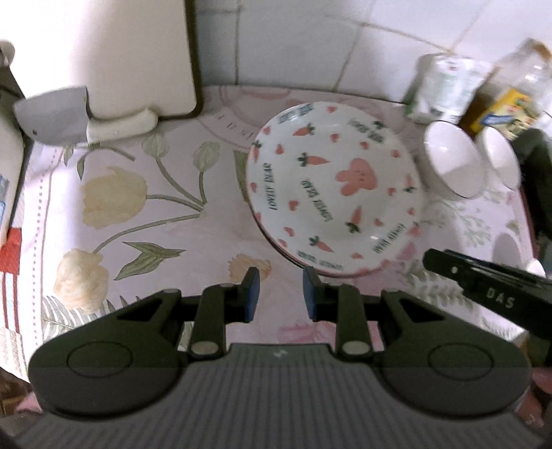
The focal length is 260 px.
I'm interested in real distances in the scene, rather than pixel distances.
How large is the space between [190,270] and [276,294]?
0.095 metres

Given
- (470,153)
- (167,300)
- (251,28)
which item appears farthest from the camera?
(470,153)

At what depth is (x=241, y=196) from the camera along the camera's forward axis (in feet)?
0.957

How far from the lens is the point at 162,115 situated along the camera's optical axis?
29.9cm

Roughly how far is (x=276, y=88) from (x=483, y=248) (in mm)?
415

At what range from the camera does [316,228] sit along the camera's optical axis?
266 mm

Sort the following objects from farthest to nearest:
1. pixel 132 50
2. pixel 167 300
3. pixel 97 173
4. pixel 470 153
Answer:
pixel 470 153
pixel 97 173
pixel 132 50
pixel 167 300

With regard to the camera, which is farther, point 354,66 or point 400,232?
point 354,66

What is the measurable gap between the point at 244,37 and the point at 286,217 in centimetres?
22.9

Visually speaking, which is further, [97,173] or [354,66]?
[354,66]

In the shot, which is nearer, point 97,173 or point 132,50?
point 132,50

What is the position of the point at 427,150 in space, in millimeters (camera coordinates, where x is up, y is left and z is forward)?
(80, -191, 280)

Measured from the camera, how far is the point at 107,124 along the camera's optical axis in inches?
10.81

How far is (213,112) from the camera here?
31.5 cm

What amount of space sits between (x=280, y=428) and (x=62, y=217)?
35.9 cm

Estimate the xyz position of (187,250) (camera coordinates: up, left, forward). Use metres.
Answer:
(-0.040, 0.099, 0.266)

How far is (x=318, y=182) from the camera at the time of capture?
28.2cm

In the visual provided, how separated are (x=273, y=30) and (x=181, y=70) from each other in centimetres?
12.1

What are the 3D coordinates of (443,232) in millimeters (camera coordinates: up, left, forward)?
(-28, -237, 313)

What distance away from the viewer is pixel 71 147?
0.277m

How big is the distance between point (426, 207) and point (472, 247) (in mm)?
111

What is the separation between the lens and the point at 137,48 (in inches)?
8.06

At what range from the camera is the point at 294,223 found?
10.32 inches
